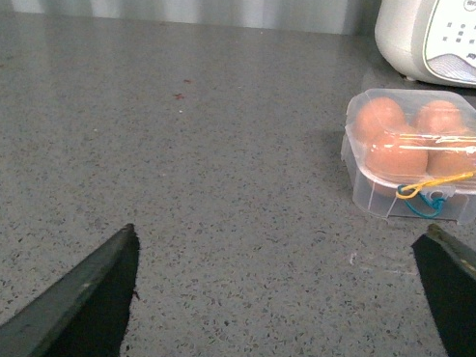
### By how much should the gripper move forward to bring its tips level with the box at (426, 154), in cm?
Approximately 15.0 cm.

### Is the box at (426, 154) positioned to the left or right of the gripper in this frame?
Right.

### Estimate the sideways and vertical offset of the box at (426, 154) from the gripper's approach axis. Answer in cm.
Right by 11.7 cm, down by 6.0 cm.

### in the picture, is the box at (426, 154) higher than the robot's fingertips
Yes.

